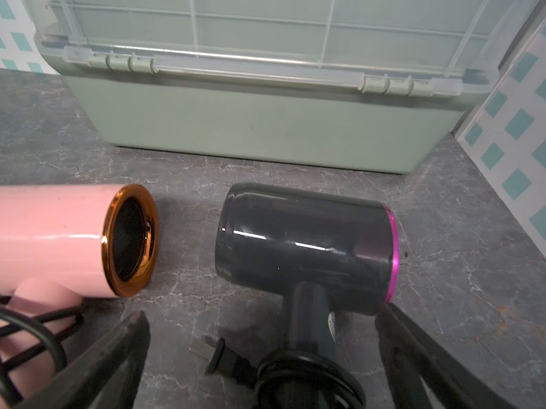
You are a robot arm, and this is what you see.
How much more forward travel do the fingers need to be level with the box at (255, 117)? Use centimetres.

The box at (255, 117) is 19.0 cm ahead.

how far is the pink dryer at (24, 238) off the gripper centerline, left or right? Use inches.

Should be 5.7 in left.

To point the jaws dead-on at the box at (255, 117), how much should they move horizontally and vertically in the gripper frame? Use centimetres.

You'd move 0.6 cm left and 5.1 cm up.

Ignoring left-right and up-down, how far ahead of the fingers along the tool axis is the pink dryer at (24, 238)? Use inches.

2.0 in.

